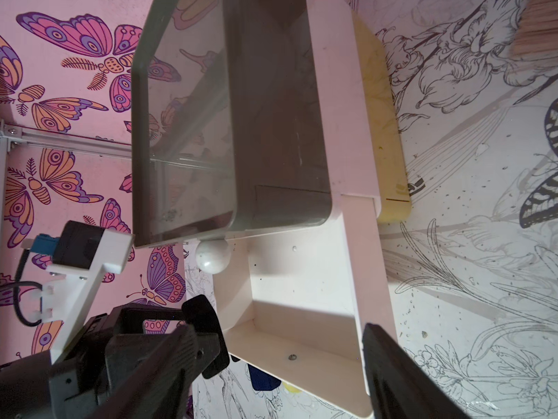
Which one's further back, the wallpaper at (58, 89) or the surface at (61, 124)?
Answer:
The surface at (61, 124).
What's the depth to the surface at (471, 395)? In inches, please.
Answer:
8.4 inches.
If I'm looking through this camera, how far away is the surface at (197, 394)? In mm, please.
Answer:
628 millimetres.
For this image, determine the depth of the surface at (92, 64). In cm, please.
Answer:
43.6 centimetres.
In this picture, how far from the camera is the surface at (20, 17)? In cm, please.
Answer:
34.3 centimetres.
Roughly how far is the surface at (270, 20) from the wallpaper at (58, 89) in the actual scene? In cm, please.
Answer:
58.6 centimetres.
